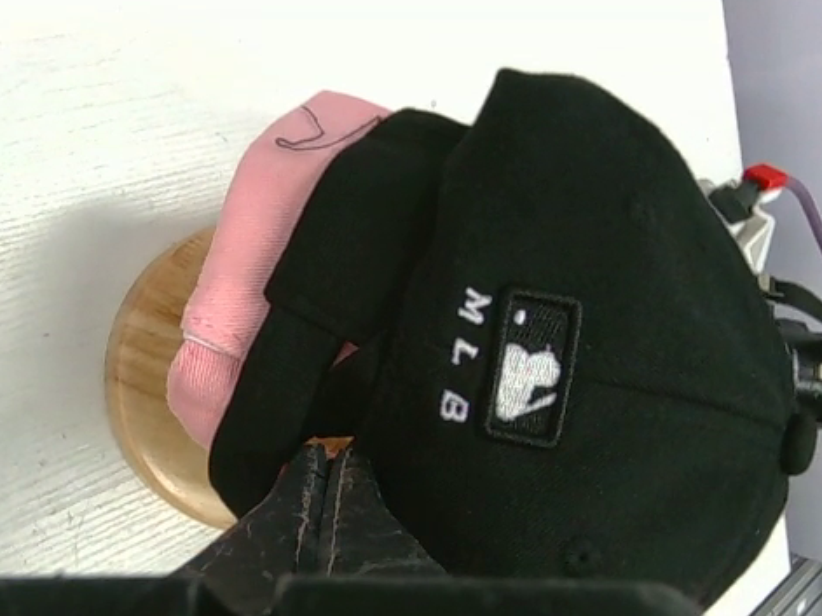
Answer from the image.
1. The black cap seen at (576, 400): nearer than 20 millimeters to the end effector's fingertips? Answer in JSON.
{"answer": false}
